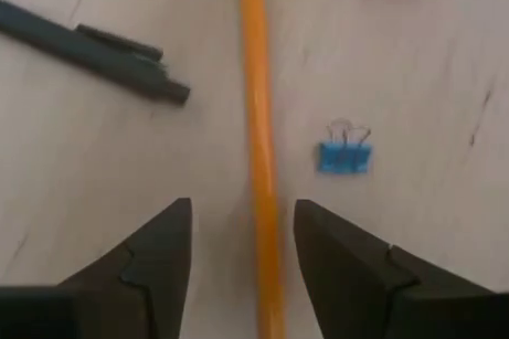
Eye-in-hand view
Measured sideways from the fingers, the position of the small blue binder clip at (342, 155) is 32 millimeters right.
Considering the black pen at (43, 31) and the orange pencil at (260, 133), the one nearest the gripper tips turns out to be the orange pencil.
The fingertips would draw even with the small blue binder clip at (342, 155) after a forward move of 10 millimeters.
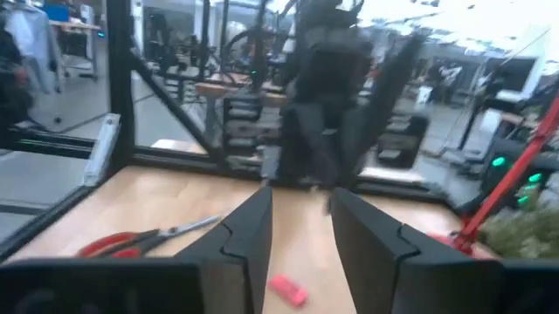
The fingertips would draw even with the pink eraser at (288, 289) after a forward move of 169 millimeters.
